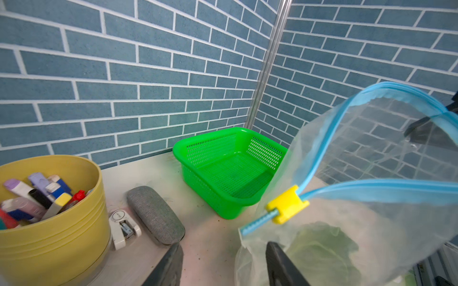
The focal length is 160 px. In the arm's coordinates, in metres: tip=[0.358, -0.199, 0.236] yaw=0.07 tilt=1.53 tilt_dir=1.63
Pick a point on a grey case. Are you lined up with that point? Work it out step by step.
Grey case: pixel (154, 215)
Spot straight below the gripper: below the image
Error right in the image ≈ -0.096 m
Error up in the image ≈ 0.159 m
Image right, in the arm's axes = (cos(yaw), sin(yaw)) = (cos(0.07), sin(0.07)) = (0.998, 0.070)
Image up, in the arm's axes = (-sin(yaw), cos(yaw)) = (-0.070, 0.998)
Move = error right · image right + error up · image up = -0.096 · (0.998, 0.070) + 0.159 · (-0.070, 0.998) = (-0.107, 0.152) m
New position = tip + move = (0.358, -0.199) + (-0.107, 0.152) = (0.251, -0.047) m
Distance to move = √((-0.107)² + 0.152²) = 0.186 m
Lined up (within 0.02 m)? 0.186 ≥ 0.02, so no
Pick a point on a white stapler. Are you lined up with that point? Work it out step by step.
White stapler: pixel (123, 225)
Spot straight below the gripper: below the image
Error right in the image ≈ -0.148 m
Error up in the image ≈ 0.141 m
Image right, in the arm's axes = (cos(yaw), sin(yaw)) = (cos(0.07), sin(0.07)) = (0.998, 0.070)
Image up, in the arm's axes = (-sin(yaw), cos(yaw)) = (-0.070, 0.998)
Move = error right · image right + error up · image up = -0.148 · (0.998, 0.070) + 0.141 · (-0.070, 0.998) = (-0.158, 0.130) m
New position = tip + move = (0.358, -0.199) + (-0.158, 0.130) = (0.200, -0.069) m
Distance to move = √((-0.158)² + 0.130²) = 0.205 m
Lined up (within 0.02 m)? 0.205 ≥ 0.02, so no
